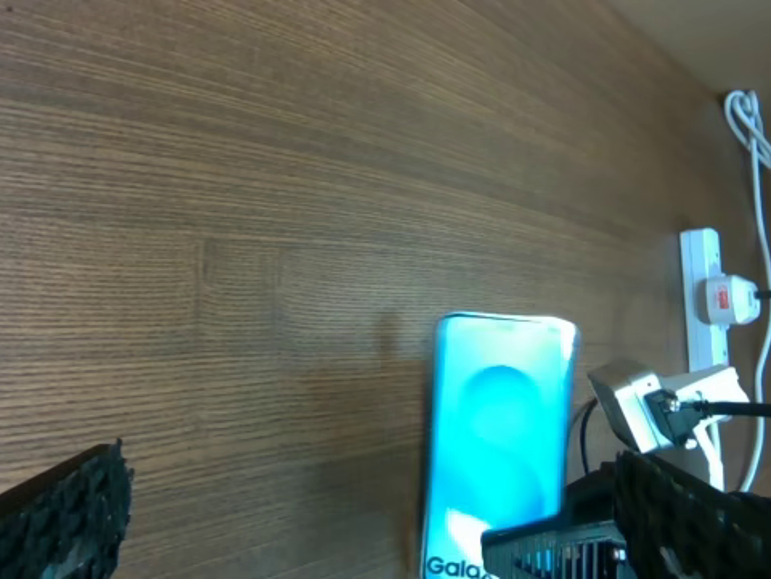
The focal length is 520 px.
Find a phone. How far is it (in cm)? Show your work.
Position in the image: (503, 354)
Edge pixels: (430, 443), (566, 453)
Span in pixels = √((566 − 430)² + (453 − 443)²) = 136 px
Physical span ≈ 6.8 cm
Depth = focal length × physical span / span in pixels = 520 × 6.8 / 136 = 26.0 cm
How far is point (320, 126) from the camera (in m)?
0.27
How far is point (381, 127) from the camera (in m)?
0.30
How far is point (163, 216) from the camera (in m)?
0.21
